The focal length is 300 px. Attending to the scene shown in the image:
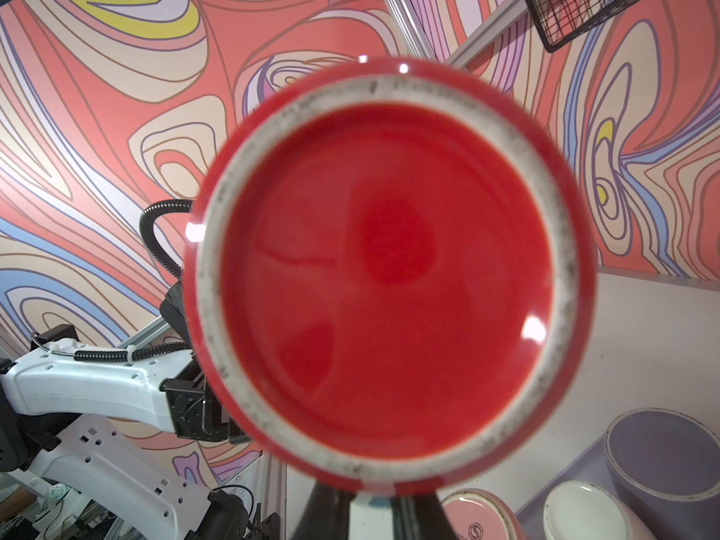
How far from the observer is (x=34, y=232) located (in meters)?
0.596

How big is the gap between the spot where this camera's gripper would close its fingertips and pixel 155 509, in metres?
0.428

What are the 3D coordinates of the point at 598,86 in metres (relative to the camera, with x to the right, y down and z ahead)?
(0.354, -0.254, 0.438)

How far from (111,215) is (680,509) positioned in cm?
87.0

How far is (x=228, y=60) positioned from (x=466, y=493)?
0.777 meters

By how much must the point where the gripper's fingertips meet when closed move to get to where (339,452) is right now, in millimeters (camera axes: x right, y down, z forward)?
(-5, -18, -38)

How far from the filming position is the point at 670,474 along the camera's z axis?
219 mm

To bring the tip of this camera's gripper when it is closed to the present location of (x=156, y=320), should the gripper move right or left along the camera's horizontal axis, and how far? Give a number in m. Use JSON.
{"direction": "left", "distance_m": 0.419}

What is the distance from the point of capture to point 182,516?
14.92 inches

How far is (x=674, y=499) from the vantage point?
0.207m

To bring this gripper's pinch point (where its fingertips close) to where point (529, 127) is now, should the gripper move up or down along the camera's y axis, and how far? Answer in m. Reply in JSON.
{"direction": "up", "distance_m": 0.073}

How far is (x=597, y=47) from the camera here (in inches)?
16.29

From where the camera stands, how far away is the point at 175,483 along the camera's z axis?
15.60 inches

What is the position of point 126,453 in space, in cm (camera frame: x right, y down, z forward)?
(-28.6, 21.1, 37.8)

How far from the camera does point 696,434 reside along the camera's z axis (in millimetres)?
226

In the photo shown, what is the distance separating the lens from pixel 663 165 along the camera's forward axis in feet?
1.369

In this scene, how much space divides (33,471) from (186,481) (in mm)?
153

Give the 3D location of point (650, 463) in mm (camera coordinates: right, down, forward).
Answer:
(227, 141, 230)

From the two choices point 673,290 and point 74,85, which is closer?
point 673,290

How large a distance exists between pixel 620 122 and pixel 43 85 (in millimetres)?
980

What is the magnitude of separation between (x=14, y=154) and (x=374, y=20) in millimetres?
752

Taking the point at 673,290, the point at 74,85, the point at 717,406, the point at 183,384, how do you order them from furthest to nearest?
the point at 74,85 → the point at 673,290 → the point at 717,406 → the point at 183,384

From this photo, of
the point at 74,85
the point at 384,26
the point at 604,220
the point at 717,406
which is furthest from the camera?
the point at 384,26

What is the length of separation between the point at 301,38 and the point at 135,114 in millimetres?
363

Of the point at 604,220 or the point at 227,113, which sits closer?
the point at 604,220

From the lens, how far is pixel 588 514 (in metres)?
0.215

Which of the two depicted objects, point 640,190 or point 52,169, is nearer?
point 640,190
